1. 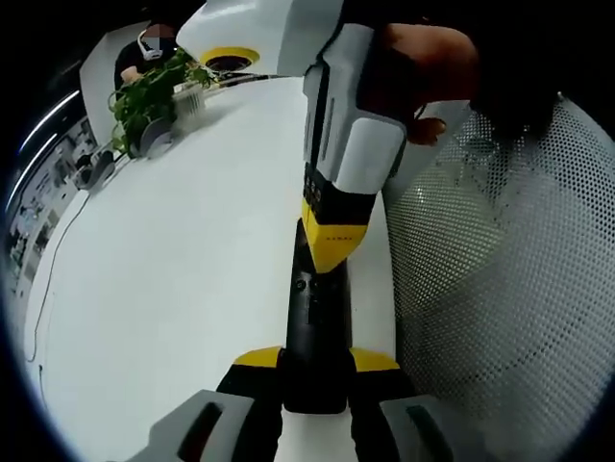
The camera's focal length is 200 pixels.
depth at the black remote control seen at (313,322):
115 mm
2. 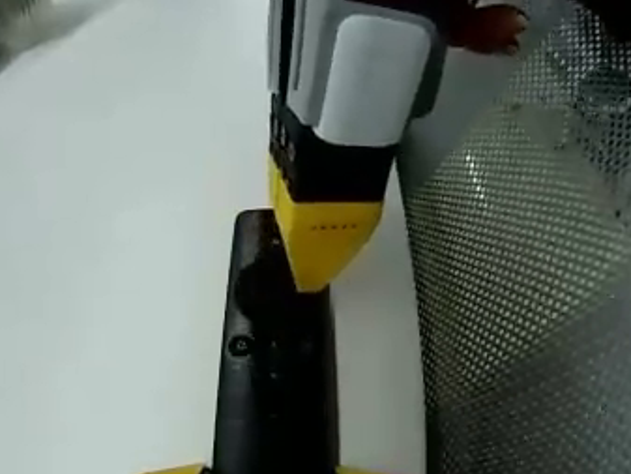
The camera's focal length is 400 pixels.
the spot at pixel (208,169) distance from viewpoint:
213 mm
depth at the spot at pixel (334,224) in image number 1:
91 mm
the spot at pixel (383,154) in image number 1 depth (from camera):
64 mm
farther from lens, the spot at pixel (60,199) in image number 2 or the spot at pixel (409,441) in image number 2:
The spot at pixel (60,199) in image number 2
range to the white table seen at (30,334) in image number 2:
138 mm
